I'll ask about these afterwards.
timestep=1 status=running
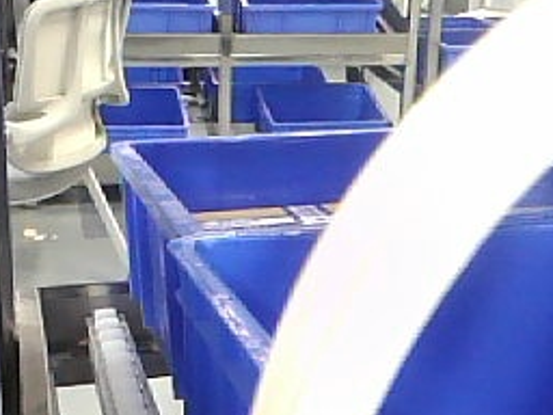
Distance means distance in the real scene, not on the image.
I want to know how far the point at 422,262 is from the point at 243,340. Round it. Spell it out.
Thirty-four centimetres.
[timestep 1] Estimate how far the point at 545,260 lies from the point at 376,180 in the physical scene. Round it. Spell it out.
Fifty-nine centimetres.
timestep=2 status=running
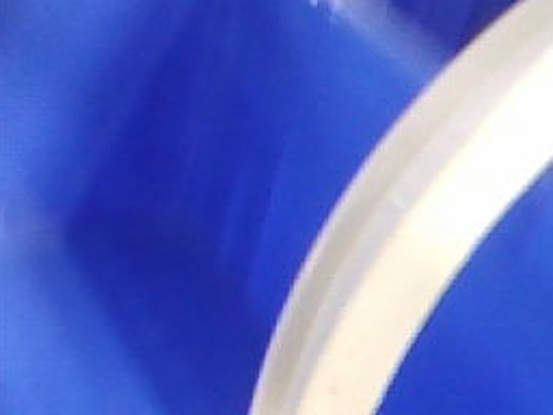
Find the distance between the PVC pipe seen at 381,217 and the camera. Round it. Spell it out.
Ten centimetres.
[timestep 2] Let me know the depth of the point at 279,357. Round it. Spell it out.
Eleven centimetres.
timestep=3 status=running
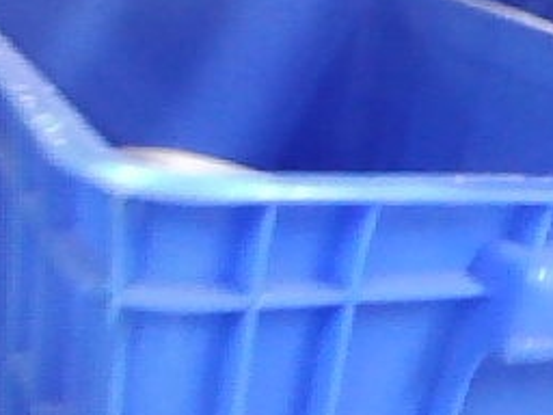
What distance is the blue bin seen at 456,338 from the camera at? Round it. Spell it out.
Twenty-eight centimetres.
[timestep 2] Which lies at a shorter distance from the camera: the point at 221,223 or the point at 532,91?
The point at 532,91.
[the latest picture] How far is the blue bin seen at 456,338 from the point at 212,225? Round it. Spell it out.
Eight centimetres.
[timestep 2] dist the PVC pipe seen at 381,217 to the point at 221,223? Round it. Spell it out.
Thirty-eight centimetres.
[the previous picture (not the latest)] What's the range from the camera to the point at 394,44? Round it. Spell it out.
Thirty-nine centimetres.
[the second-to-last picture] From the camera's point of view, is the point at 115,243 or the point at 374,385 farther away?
The point at 115,243.
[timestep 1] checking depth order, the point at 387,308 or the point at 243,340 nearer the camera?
The point at 387,308.
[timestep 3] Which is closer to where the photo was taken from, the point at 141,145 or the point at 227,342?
The point at 227,342.
